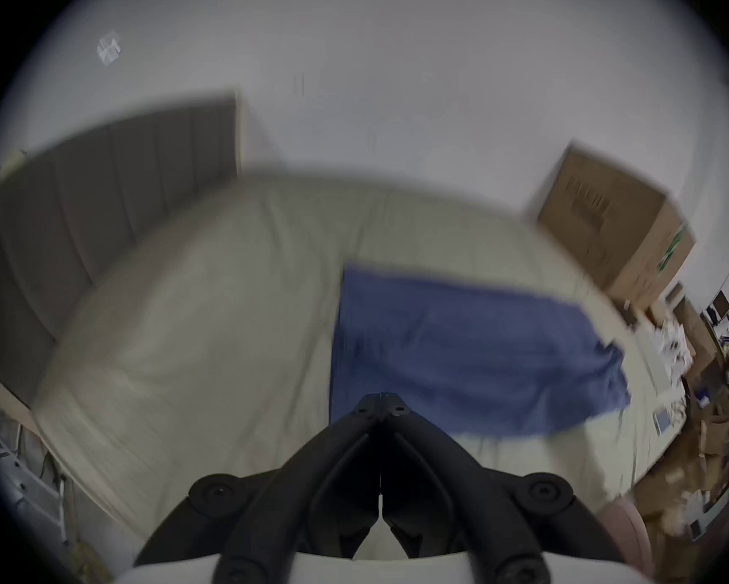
Operator: Could you estimate how far the surface at (434, 198) is from the camera?
A. 0.247 meters B. 0.827 meters C. 0.452 meters
Robot: B
Operator: What's the range from the camera to the surface at (460, 157)?
A. 3.609 meters B. 1.762 meters C. 0.860 meters
Robot: C
Operator: how far away is the surface at (204, 338) from the camera in this shot
A. 0.183 meters B. 0.118 meters C. 0.283 meters D. 0.076 meters
Robot: C
Operator: The surface at (344, 227): how much farther than the surface at (227, 245)?
A. 0.048 meters B. 0.106 meters C. 0.022 meters D. 0.010 meters
Robot: B
